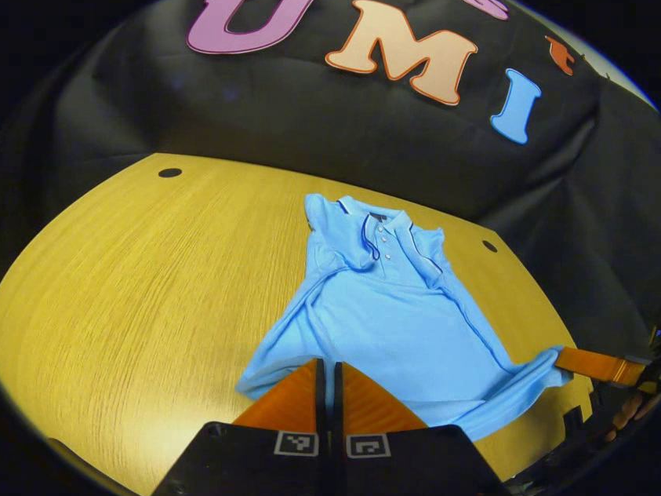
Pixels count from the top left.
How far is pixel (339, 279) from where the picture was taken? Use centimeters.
The camera is 31.9 centimeters from pixel (339, 279).
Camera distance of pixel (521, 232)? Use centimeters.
The camera is 75.5 centimeters from pixel (521, 232).
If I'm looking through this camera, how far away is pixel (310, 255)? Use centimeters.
It's roughly 33.7 centimeters from the lens.
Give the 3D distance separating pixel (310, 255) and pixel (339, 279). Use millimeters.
53 millimeters
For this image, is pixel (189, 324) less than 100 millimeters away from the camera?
Nope
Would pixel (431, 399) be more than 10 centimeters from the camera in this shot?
Yep
